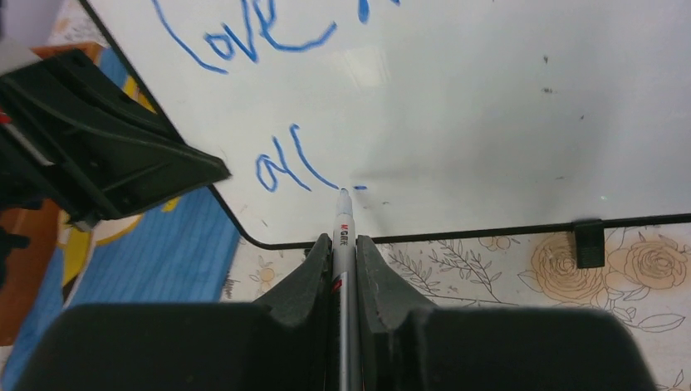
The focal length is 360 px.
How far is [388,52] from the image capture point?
6.19 inches

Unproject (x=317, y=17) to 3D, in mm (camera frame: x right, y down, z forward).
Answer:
(-12, -77, 156)

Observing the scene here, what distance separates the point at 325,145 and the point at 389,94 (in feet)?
0.155

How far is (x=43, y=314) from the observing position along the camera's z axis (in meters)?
0.362

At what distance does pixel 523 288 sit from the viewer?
0.713 feet

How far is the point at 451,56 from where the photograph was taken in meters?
0.151

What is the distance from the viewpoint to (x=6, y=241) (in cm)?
26.3

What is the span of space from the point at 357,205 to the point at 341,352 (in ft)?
0.424

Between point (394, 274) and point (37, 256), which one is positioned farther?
point (37, 256)

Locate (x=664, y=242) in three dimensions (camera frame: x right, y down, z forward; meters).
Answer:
(0.177, 0.026, 0.195)

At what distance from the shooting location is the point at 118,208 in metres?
0.236

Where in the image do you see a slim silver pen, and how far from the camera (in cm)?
[342, 233], 14.9 cm

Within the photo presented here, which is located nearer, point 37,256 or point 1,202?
point 1,202

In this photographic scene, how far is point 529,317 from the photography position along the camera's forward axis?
3.3 cm

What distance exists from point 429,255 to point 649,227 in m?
0.125

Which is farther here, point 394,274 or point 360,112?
point 360,112

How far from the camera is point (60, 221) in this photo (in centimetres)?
38.8
